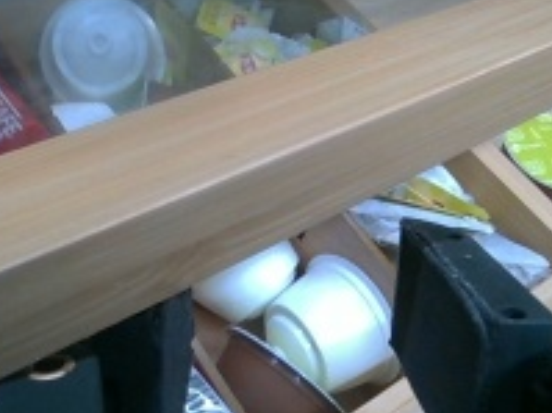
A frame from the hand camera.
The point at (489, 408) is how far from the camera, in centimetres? It's roughly 7.4 centimetres from the lens.
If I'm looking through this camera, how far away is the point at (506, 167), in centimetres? That's 23.5 centimetres.
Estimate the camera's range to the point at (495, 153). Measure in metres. About 0.238 metres.
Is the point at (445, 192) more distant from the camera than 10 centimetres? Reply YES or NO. YES
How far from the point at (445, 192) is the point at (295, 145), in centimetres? Best guess: 16.4 centimetres.
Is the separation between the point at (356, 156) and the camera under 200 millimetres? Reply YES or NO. YES
